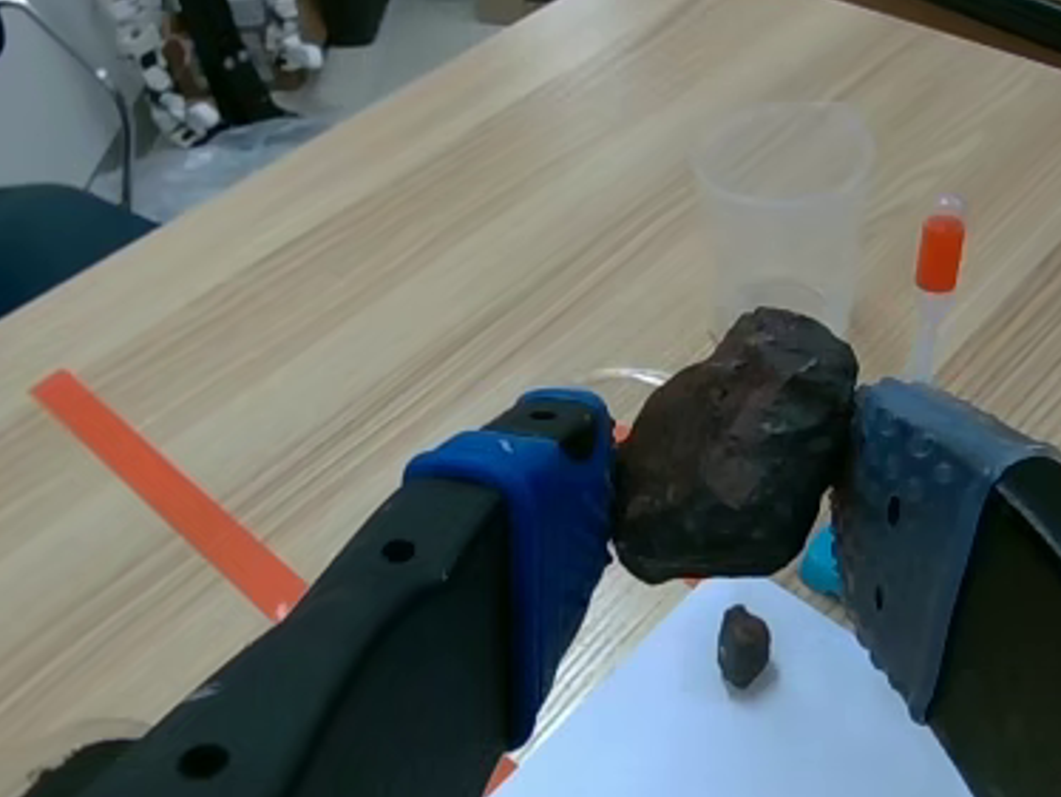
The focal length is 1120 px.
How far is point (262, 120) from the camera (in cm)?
183.4
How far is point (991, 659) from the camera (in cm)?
11.7
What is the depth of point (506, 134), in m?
0.65
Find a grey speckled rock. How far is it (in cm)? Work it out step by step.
Position in the image: (733, 455)
Opposite edges: (671, 577), (802, 315)
Size in pixels = sqrt((802 - 671)^2 + (577 - 315)^2) = 293 px
Actual size: about 4.0 cm
Distance = focal length * actual size / size in pixels = 1120 * 4.0 / 293 = 15.3 cm
